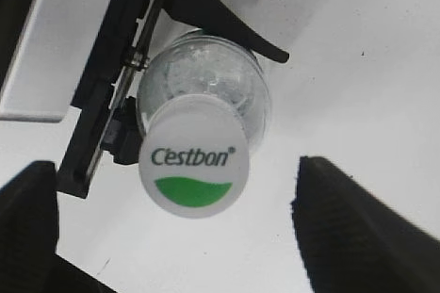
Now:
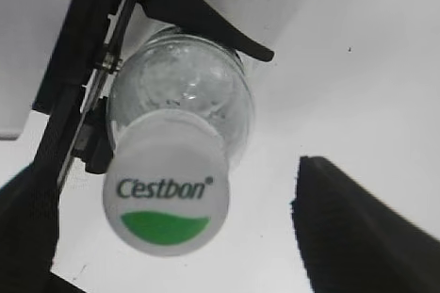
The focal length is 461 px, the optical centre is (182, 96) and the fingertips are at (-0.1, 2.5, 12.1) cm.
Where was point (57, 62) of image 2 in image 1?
[94, 59]
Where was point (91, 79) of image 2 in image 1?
[120, 78]
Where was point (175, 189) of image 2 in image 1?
[202, 158]
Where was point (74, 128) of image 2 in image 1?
[104, 123]
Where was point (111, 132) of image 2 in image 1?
[141, 121]
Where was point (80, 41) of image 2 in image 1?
[113, 42]
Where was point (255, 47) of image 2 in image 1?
[272, 49]
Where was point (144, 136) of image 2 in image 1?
[174, 113]
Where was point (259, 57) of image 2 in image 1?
[275, 59]
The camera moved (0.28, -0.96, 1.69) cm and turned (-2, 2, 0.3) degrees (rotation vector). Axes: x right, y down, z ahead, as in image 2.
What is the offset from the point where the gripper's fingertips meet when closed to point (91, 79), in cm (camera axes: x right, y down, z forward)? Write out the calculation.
Same point in image 1: (120, 78)
Lens distortion: small
Without the rotation = (120, 78) rotated by (2, -2, -0.3) degrees = (103, 62)
Disparity in y = 62 − 79 = -17 px
Pixels from centre = 62 − 96 = -34 px
Depth = (focal length × move down − pixels from centre × move ahead) ÷ disparity = (461 × (-0.96) − (-34) × 1.69) ÷ (-17) = (-442.56 − (-57.46)) ÷ (-17) = -385.1 ÷ (-17) = 22.7 cm
Right of the camera = (x − centre x) × depth ÷ focal length = (91 − 182) × 22.7 ÷ 461 = -4.5 cm
Down from the camera = (y − centre y) × depth ÷ focal length = (79 − 96) × 22.7 ÷ 461 = -0.8 cm
From the fingertips = (right, down, depth) − fingertips = (-4.5, -0.8, 22.7) − (-0.1, 2.5, 12.1) = (-4.4, -3.3, 10.6) cm
Would the fingertips close on that exact spot? no
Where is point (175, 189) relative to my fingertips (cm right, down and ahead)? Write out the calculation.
Same point in image 1: (202, 158)
Lens distortion: small
Without the rotation = (202, 158) rotated by (2, -2, -0.3) degrees = (186, 142)
Disparity in y = 142 − 189 = -47 px
Pixels from centre = 142 − 96 = 46 px
Depth = (focal length × move down − pixels from centre × move ahead) ÷ disparity = (461 × (-0.96) − 46 × 1.69) ÷ (-47) = (-442.56 − 77.74) ÷ (-47) = -520.3 ÷ (-47) = 11.1 cm
Right of the camera = (x − centre x) × depth ÷ focal length = (175 − 182) × 11.1 ÷ 461 = -0.2 cm
Down from the camera = (y − centre y) × depth ÷ focal length = (189 − 96) × 11.1 ÷ 461 = 2.2 cm
From the fingertips = (right, down, depth) − fingertips = (-0.2, 2.2, 11.1) − (-0.1, 2.5, 12.1) = (-0.1, -0.3, -1.0) cm
Would the fingertips close on that exact spot? yes
